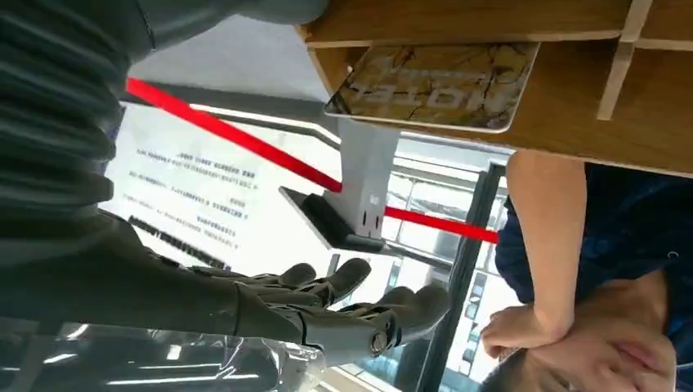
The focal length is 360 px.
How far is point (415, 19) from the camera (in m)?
0.115
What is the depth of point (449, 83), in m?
0.099
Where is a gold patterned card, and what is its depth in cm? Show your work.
Location: (429, 86)
Endpoints: (340, 88), (524, 88)
Size in pixels = 524 - 340 = 184 px
Physical size ≈ 5.3 cm
Distance from the camera = focal length · physical size / size in pixels = 360 · 5.3 / 184 = 10.4 cm
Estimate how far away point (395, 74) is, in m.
0.109
